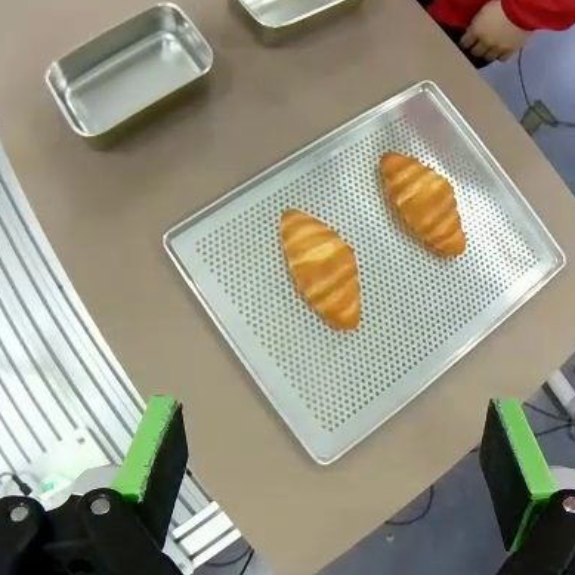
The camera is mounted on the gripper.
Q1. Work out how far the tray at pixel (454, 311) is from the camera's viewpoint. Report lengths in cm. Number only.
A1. 62.1

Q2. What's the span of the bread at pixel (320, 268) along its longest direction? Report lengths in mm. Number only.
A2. 131

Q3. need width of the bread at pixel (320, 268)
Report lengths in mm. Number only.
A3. 72

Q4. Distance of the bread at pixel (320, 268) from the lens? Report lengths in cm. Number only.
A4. 55.4

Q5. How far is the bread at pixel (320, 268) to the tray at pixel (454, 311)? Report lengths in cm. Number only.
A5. 17.9

